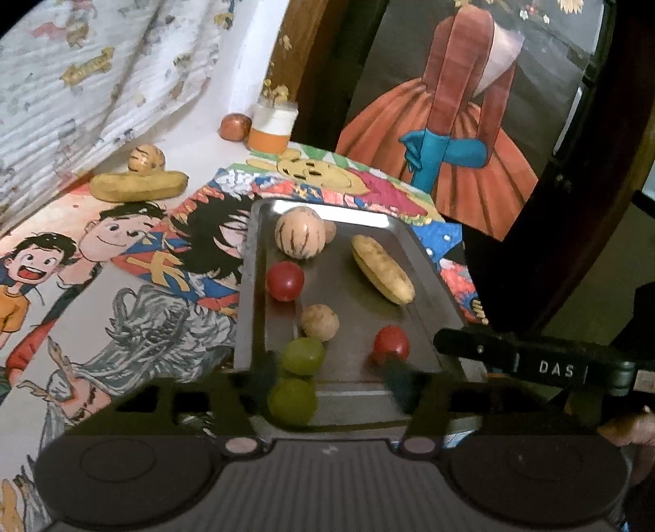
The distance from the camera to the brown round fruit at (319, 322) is 208 millimeters.
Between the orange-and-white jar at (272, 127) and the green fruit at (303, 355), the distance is 448 millimeters.
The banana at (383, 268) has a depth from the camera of 270 millimeters.
